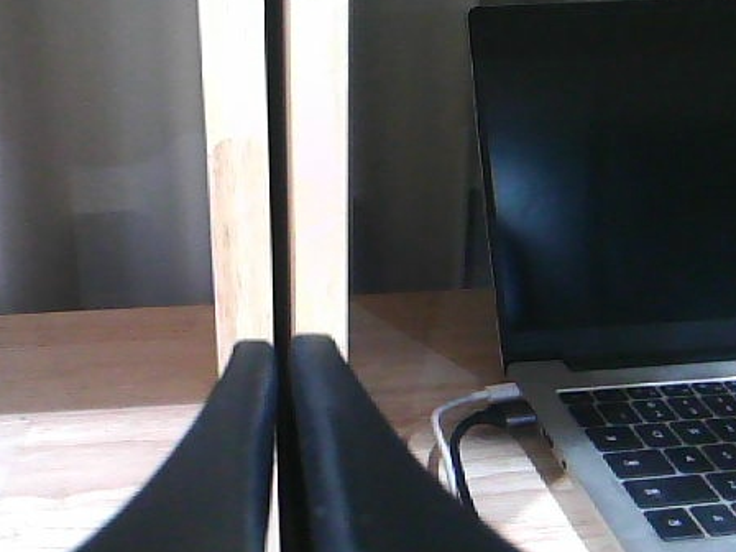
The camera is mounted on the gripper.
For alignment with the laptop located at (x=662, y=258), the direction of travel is right.
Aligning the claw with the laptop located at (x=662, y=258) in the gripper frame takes 22.4 centimeters to the right and 13.8 centimeters down.
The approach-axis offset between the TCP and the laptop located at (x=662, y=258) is 31.7 centimeters.
